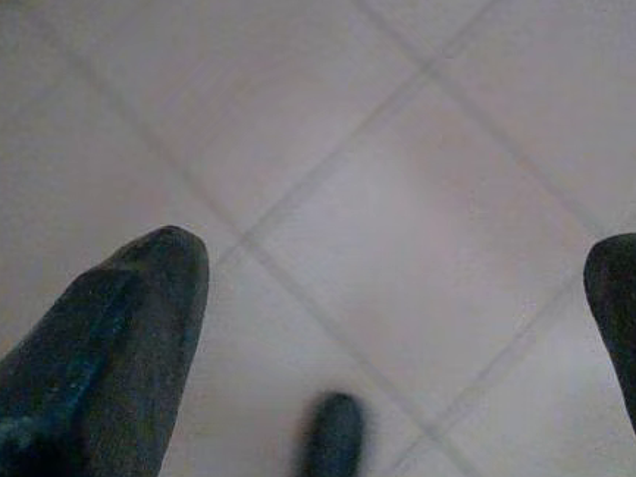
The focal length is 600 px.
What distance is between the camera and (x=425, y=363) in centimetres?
66.5

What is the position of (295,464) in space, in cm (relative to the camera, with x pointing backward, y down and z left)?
(-63.5, 23.8, 2.3)

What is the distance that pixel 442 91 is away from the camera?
72.9 centimetres

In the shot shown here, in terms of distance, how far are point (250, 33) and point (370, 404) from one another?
0.499 m

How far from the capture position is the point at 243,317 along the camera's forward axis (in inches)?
27.57

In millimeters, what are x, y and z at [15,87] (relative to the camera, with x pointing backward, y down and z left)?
(-830, -210, 418)

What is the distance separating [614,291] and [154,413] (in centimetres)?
7.1

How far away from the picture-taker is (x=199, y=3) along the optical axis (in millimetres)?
808

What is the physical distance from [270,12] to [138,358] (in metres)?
0.784

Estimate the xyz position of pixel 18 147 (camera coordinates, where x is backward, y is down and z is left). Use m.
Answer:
(-0.818, -0.124, 0.406)

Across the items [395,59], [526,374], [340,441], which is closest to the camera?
[340,441]

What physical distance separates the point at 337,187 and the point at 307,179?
3.7cm

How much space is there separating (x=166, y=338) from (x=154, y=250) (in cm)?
1.3

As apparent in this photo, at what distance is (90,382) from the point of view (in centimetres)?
6.3

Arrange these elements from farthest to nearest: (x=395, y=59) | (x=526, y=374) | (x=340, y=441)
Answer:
1. (x=395, y=59)
2. (x=526, y=374)
3. (x=340, y=441)

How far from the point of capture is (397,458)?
25.67 inches

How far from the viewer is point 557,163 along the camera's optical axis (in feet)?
2.295

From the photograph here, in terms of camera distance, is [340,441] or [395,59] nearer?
[340,441]

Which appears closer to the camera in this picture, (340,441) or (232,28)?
(340,441)

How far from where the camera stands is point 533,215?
0.690 meters

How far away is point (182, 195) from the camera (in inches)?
29.04

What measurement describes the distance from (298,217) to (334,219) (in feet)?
0.138

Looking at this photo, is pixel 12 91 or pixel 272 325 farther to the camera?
pixel 12 91
